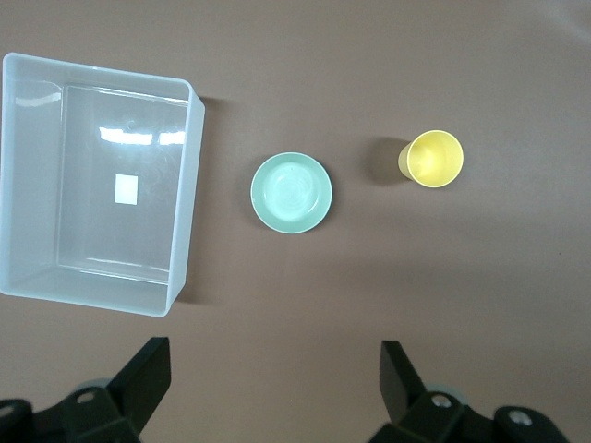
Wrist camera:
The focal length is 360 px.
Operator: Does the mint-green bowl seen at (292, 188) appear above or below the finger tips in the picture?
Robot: Above
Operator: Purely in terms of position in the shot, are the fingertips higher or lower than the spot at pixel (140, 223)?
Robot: Lower
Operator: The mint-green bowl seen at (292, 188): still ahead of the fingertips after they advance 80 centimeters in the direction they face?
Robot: No
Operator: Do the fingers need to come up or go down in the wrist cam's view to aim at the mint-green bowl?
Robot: Up
